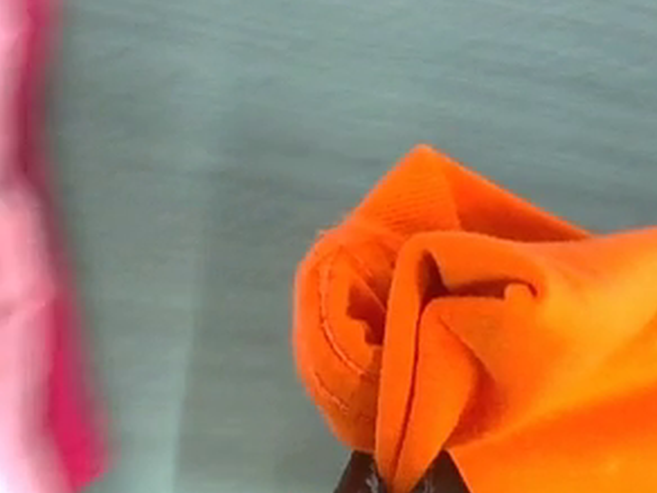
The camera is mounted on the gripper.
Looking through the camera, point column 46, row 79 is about 305mm away.
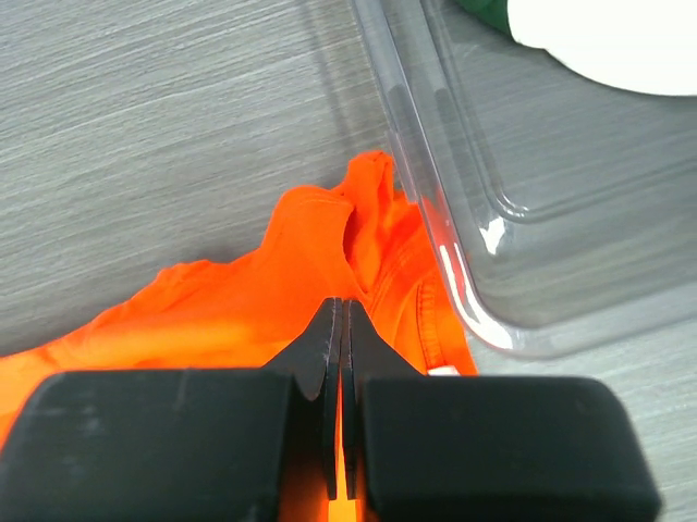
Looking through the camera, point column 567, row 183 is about 282mm away.
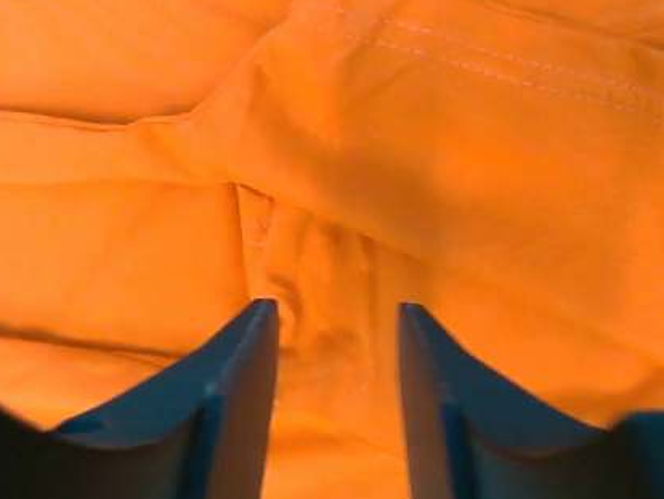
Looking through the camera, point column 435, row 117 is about 186mm away.
